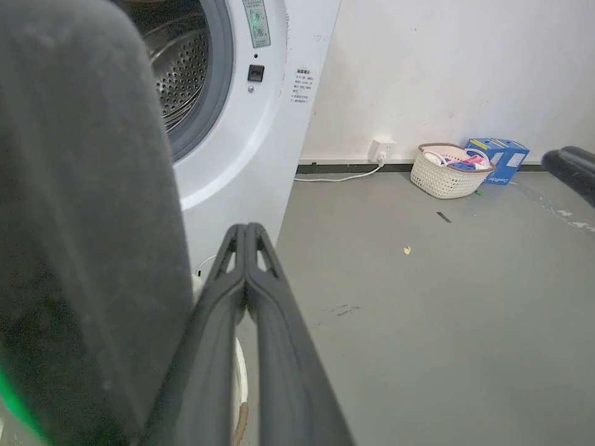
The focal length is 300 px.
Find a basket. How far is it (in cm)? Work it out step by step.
Position in the image: (447, 181)
Endpoints: (413, 164), (484, 179)
Apparent size = sqrt((484 - 413)^2 + (179 - 164)^2) = 73 px
Actual size: about 28.0 cm
Depth = focal length * actual size / apparent size = 300 * 28.0 / 73 = 115.1 cm
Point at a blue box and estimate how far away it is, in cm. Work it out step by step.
Position in the image: (506, 152)
Endpoints: (493, 182), (498, 139)
Apparent size = sqrt((498 - 493)^2 + (182 - 139)^2) = 43 px
Actual size: about 20.1 cm
Depth = focal length * actual size / apparent size = 300 * 20.1 / 43 = 140.2 cm
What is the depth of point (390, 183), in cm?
127.9
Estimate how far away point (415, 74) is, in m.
1.08
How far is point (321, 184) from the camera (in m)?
1.18
